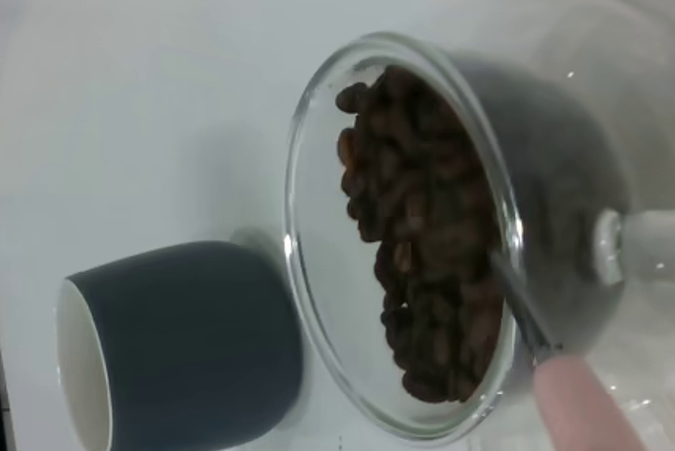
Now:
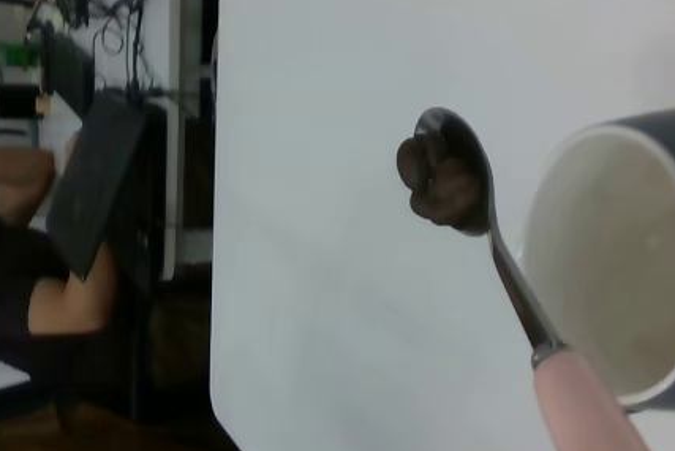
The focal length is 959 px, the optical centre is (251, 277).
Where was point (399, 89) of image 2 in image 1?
[76, 263]
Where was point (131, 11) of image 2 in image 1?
out of view
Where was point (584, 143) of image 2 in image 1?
[57, 291]
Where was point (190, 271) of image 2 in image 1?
hidden
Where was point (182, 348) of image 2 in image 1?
out of view
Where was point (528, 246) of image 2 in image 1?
[58, 366]
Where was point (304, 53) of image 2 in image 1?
[26, 244]
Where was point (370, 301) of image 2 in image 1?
hidden
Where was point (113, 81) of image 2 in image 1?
out of view
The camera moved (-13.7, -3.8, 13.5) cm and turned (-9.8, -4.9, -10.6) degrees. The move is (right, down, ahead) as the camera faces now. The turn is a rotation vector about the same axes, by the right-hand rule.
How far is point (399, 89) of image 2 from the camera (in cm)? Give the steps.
Same point in image 1: (76, 263)
Lens distortion: small
Without the rotation = (76, 263) rotated by (9.8, 4.9, 10.6) degrees = (178, 74)
Shift in x = 178 − 399 = -221 px
Pixels from centre = 178 − 251 = -73 px
Depth = (focal length × move right − pixels from centre × move ahead) / shift = (959 × (-13.7) − (-73) × 13.5) / (-221) = (-13138.3 − (-985.5)) / (-221) = -12152.8 / (-221) = 55.0 cm
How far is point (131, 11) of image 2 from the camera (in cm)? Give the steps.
Same point in image 1: out of view, so can't triangulate
Estimated depth ≈ 144.5 cm
